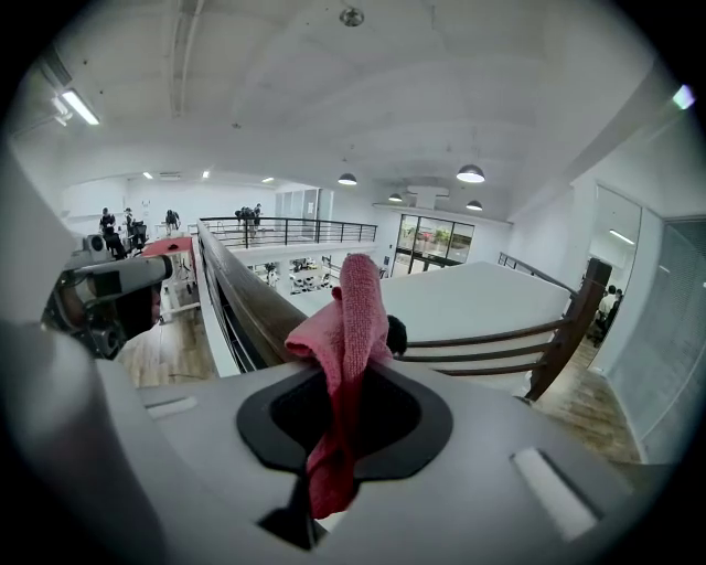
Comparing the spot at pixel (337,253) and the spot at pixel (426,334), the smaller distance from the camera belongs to the spot at pixel (426,334).
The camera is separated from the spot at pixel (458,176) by 2.28 meters.
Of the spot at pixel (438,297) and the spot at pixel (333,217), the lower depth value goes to the spot at pixel (438,297).
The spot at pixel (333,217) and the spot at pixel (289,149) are 2.83 meters apart.
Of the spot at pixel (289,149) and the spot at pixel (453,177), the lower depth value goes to the spot at pixel (289,149).
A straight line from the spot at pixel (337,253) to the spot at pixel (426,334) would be 5.38 meters long.
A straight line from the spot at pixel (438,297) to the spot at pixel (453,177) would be 4.97 meters long.
